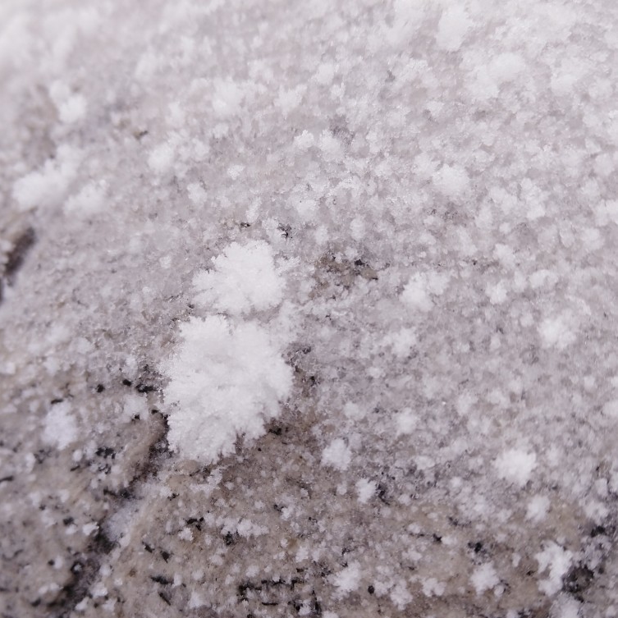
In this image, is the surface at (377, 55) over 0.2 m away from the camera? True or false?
false
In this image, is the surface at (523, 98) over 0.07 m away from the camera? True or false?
true
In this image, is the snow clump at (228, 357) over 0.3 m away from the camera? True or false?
false
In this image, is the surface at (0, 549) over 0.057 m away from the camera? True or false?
true
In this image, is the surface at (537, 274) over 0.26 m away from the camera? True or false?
false
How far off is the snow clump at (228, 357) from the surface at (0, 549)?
The real-world distance between the surface at (0, 549) and the snow clump at (228, 357) is approximately 4.7 cm.
